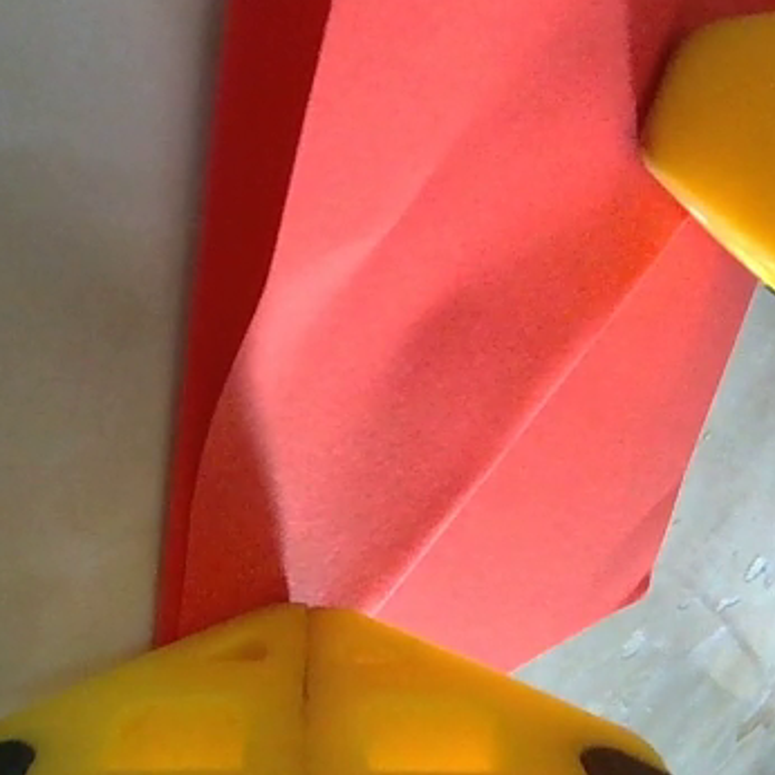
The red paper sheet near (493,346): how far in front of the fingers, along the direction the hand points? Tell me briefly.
0.5 inches.
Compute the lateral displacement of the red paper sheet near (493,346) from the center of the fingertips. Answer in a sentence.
It's 0.8 inches right.
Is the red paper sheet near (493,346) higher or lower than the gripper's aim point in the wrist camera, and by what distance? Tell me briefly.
Around 1.2 inches up, I think.
